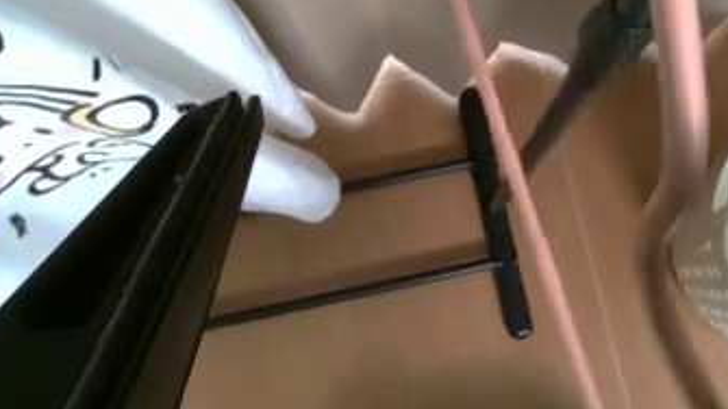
Question: Checking: how far is pixel (114, 53) from my camera right now, in cm?
Answer: 40.8 cm

Question: For this image, determine the depth of pixel (172, 57). Give it in cm.
Answer: 46.5 cm

Question: From this vantage point, how far off is pixel (694, 346), in cm?
Answer: 105.8 cm

